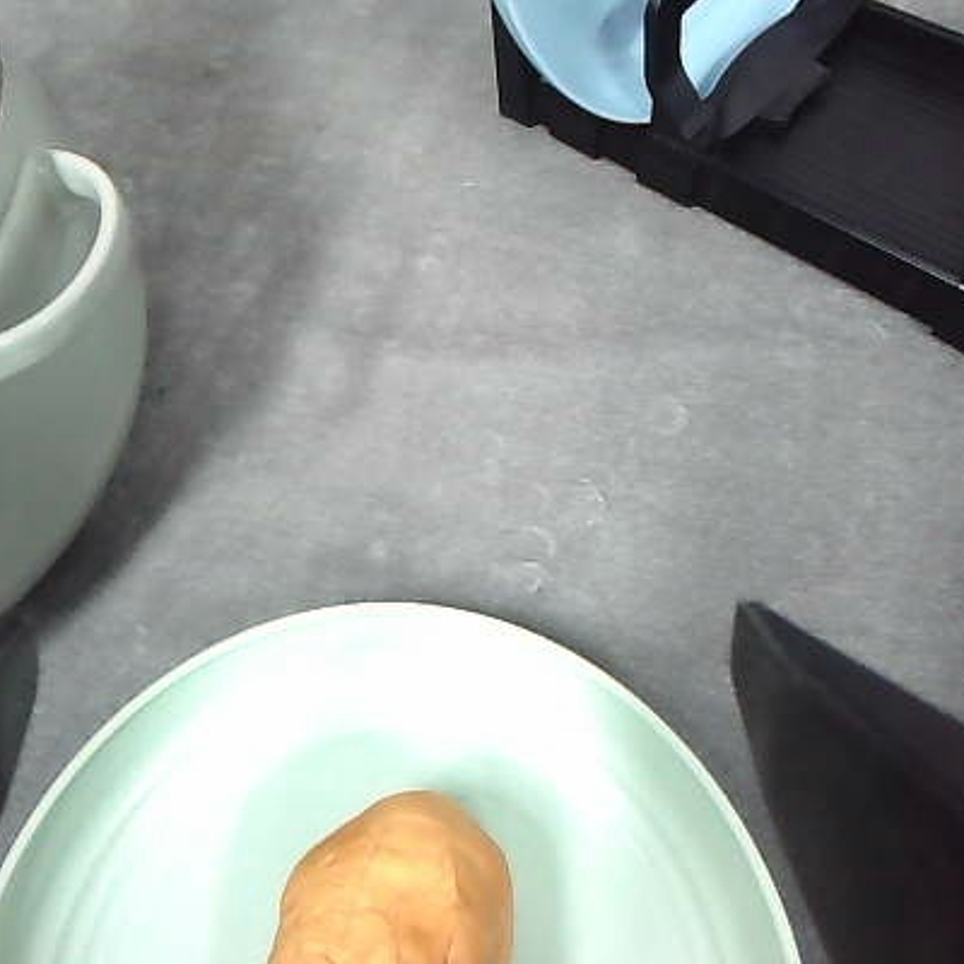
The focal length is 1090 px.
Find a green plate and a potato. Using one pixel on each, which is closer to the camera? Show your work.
Green plate: pixel (157, 849), depth ≈ 29.6 cm
Potato: pixel (408, 885), depth ≈ 23.7 cm
Comparison: 23.7 < 29.6
Closer to the camera: potato
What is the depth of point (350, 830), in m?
0.252
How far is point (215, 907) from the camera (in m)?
0.288
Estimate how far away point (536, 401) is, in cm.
36.8
